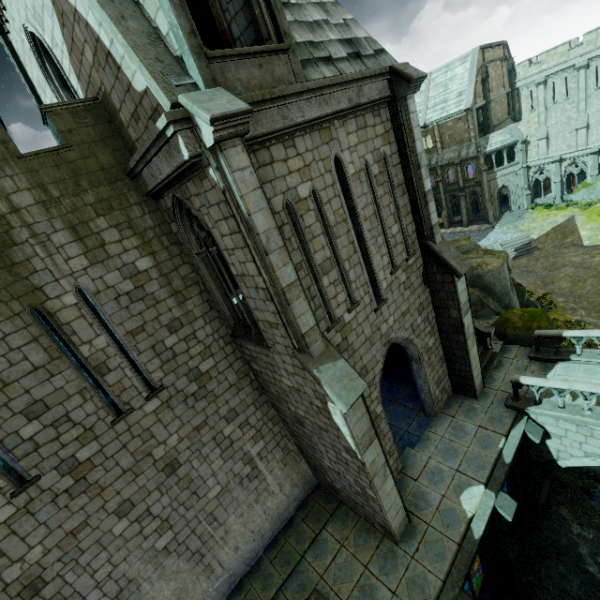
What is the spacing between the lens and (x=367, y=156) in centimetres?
880

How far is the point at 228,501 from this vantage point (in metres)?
9.95

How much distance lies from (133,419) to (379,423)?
7.59 metres

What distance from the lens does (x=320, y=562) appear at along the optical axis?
9.80m

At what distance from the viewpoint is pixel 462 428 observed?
12000mm

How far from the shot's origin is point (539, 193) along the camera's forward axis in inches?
1608

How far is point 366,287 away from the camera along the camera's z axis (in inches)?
361

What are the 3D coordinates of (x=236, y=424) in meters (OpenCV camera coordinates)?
(-2.15, 4.22, 10.20)

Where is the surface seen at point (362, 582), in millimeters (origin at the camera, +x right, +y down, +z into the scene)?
(1865, 8458, 8977)

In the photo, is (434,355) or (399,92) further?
(434,355)

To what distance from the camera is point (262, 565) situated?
10297mm

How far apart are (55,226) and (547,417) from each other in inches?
655

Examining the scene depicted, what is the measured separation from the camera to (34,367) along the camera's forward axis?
276 inches

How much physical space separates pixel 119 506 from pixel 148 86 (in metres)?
10.1

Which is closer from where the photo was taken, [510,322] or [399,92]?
[399,92]

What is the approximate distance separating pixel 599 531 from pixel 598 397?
21.1 ft

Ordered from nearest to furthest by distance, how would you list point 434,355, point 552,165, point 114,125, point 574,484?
point 114,125 < point 434,355 < point 574,484 < point 552,165

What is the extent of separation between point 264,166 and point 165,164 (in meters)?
2.07

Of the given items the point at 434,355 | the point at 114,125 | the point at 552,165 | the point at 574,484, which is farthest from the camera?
the point at 552,165

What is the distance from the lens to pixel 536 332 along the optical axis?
515 inches

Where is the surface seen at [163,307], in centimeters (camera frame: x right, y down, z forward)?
(-397, 20, 873)

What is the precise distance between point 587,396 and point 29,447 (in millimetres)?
16141
